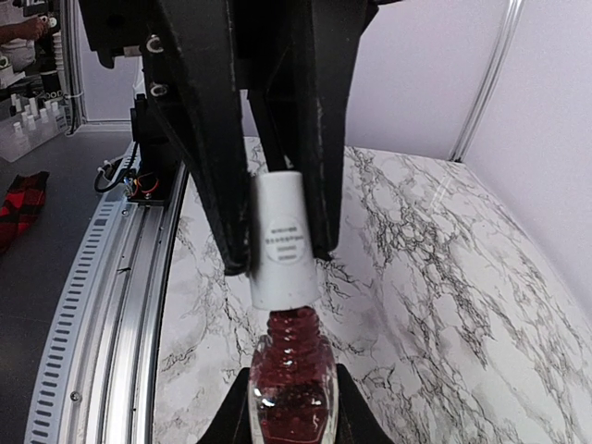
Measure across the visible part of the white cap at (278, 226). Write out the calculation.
Actual size: about 2.9 cm
Edges: (273, 172), (286, 309)
Size in the image = sqrt((286 - 273)^2 + (309 - 172)^2) = 138 px
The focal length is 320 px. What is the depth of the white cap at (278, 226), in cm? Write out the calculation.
Distance from the camera = focal length * actual size / size in the image = 320 * 2.9 / 138 = 6.7 cm
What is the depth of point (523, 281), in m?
0.458
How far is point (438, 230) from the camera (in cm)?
52.7
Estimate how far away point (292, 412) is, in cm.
6.3
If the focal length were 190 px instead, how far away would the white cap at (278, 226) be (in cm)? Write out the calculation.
Distance from the camera = focal length * actual size / size in the image = 190 * 2.9 / 138 = 4.0 cm
